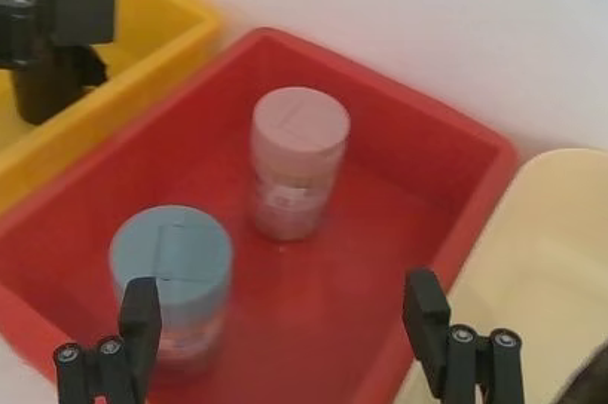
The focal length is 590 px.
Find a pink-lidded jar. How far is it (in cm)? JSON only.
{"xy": [301, 122], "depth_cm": 30.4}
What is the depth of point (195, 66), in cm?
37.7
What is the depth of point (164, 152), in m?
0.340
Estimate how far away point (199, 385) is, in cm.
28.8
